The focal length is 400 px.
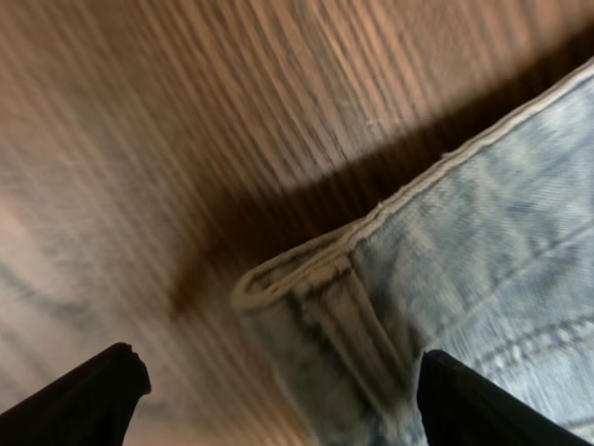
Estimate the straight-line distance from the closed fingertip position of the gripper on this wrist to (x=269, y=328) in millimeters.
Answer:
13

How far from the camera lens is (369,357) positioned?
0.361 feet

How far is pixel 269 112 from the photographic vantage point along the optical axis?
0.100 meters

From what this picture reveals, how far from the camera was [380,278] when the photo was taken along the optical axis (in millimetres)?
106

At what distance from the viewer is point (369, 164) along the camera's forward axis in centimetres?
10.7

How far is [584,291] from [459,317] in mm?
37

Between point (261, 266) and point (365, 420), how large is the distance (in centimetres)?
5.4

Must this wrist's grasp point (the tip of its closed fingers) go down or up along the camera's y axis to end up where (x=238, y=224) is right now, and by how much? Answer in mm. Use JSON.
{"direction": "up", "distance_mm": 34}

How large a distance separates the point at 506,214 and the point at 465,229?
11 mm

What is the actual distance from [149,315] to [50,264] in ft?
0.093

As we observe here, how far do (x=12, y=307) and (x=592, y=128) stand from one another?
15.5 centimetres

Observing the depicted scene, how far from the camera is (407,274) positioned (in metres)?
0.107

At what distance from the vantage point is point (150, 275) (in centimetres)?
10.5

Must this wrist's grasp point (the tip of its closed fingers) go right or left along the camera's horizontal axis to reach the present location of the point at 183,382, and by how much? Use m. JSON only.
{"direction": "left", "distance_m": 0.027}

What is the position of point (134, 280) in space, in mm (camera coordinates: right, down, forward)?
(-43, 15, 105)

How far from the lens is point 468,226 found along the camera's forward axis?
10.6cm

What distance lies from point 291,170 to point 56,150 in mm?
58

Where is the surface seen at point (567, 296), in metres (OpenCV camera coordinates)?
(0.076, 0.021, 0.116)

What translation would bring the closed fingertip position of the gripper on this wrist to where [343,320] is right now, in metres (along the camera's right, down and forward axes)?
(0.017, -0.008, 0.012)

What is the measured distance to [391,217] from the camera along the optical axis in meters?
0.103

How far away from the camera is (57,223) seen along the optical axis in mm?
98

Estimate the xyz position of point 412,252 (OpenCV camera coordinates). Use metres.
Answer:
(0.030, 0.008, 0.106)
